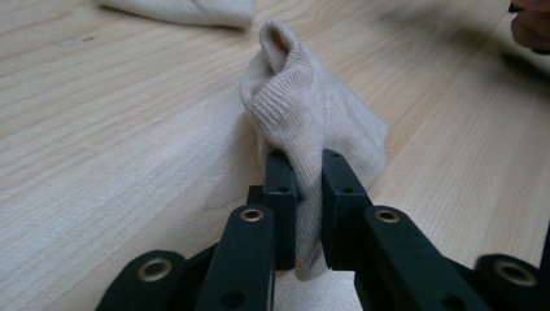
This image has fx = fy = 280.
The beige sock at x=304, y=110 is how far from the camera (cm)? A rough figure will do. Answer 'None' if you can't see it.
Seen from the camera, the beige sock at x=304, y=110 lies at a depth of 8 centimeters.

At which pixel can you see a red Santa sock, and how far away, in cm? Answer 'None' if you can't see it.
None

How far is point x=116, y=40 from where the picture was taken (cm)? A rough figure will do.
From the lens, point x=116, y=40 is about 14 centimeters away.

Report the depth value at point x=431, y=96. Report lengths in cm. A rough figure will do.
Measured from the camera, point x=431, y=96 is 19 centimeters away.

